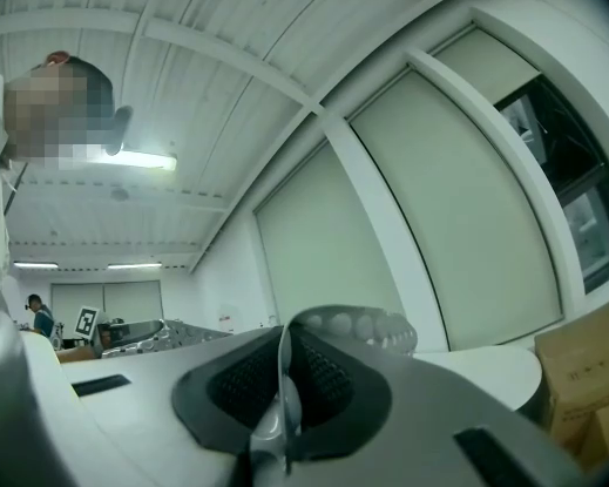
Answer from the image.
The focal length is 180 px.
From where this photo was taken, how far away is the surface at <290, 130>?
5.2 ft
Looking at this photo, would you say the surface at <453, 282> is nearer to the camera than the surface at <315, 238>?
yes
What's the camera's distance to the surface at <189, 177>?
6.1 ft
Which object has the greater depth, the surface at <369, 210> or the surface at <181, 194>?
the surface at <181, 194>
Please tell me the depth of the surface at <297, 163> as seen from the camera.
6.2 ft
Estimate, in the real 3D scene, the distance from the surface at <189, 177> to the surface at <369, 210>.
6.8 ft
From the surface at <290, 130>, how far is the surface at <315, 238>?
3.7 ft
